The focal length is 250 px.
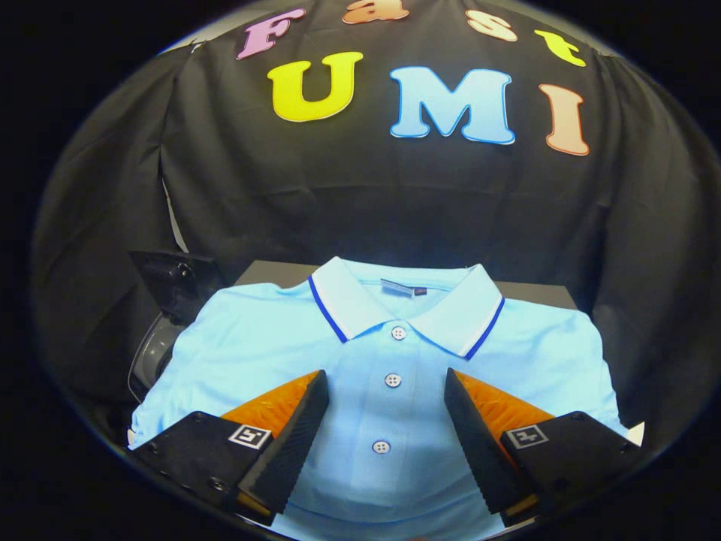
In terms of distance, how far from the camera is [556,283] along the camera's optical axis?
68.0 centimetres

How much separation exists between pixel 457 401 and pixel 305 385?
8.2 centimetres

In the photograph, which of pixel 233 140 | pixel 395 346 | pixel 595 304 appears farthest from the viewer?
pixel 233 140

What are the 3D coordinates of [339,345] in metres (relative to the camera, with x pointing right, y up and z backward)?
(-0.015, -0.056, -0.155)

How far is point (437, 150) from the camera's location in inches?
23.56

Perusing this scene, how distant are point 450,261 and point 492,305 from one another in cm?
66.2

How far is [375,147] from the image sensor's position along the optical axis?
65.1cm

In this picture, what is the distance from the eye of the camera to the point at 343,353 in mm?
149

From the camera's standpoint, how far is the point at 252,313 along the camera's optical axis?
18.8cm

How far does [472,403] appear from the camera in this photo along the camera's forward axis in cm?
9.1

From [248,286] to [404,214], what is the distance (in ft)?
2.030

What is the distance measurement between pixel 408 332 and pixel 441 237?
0.659 meters

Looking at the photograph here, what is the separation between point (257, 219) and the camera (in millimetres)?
837

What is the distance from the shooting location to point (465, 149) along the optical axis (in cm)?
56.6

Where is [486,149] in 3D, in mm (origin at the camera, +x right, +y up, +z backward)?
(333, 396, -540)

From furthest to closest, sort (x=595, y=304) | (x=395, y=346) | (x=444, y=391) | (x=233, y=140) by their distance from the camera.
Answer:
(x=233, y=140)
(x=595, y=304)
(x=395, y=346)
(x=444, y=391)

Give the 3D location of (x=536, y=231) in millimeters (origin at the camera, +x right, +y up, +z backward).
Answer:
(541, 148, -616)

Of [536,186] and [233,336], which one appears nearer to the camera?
[233,336]

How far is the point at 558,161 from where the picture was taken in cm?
46.4

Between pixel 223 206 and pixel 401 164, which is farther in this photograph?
pixel 223 206

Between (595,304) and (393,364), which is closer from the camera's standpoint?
(393,364)

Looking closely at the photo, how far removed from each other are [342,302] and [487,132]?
669 mm

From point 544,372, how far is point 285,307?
0.201 metres
